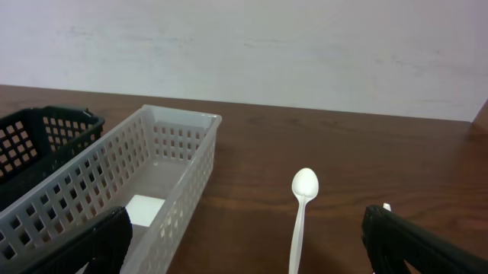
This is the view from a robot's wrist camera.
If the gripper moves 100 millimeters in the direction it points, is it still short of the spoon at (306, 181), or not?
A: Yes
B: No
A
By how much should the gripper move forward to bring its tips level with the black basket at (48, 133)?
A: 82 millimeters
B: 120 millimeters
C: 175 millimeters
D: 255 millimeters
D
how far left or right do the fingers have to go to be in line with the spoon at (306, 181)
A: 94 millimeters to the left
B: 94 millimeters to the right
B
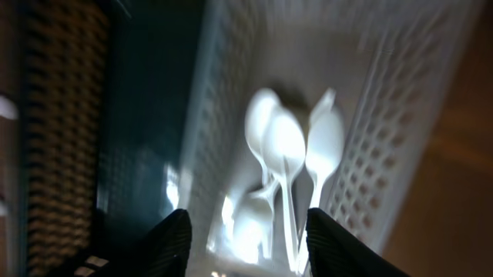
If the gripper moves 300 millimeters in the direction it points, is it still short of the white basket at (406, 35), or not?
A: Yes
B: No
B
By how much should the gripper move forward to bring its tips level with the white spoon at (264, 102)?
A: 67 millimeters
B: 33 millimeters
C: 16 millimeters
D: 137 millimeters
D
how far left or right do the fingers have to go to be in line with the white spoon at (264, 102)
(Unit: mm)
17 millimeters to the right
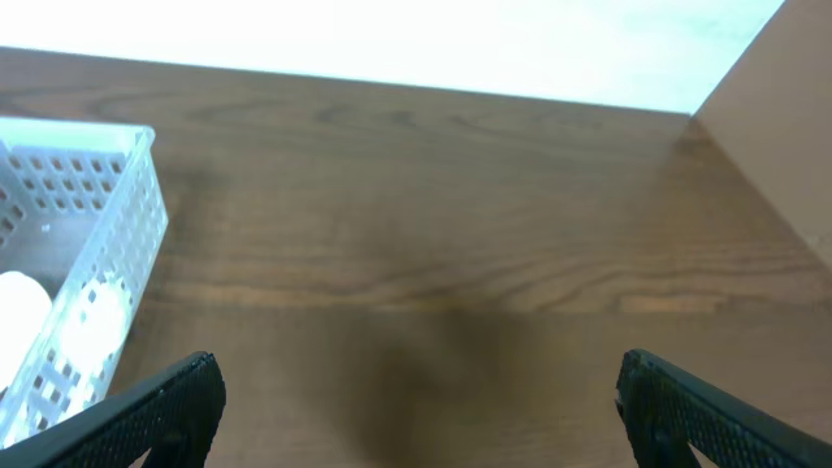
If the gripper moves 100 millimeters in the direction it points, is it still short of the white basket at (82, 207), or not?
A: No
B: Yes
B
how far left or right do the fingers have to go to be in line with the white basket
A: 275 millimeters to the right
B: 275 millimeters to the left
B
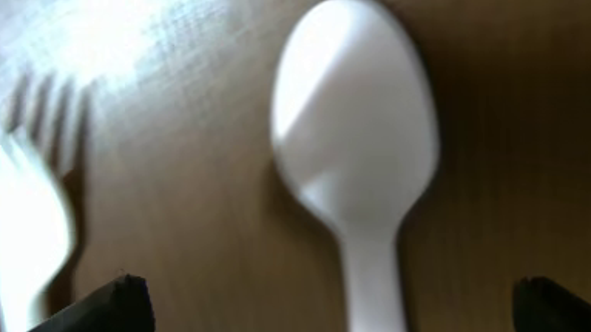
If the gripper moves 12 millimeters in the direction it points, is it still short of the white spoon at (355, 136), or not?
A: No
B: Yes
B
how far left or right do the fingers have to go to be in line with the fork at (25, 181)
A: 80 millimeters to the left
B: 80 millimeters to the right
A
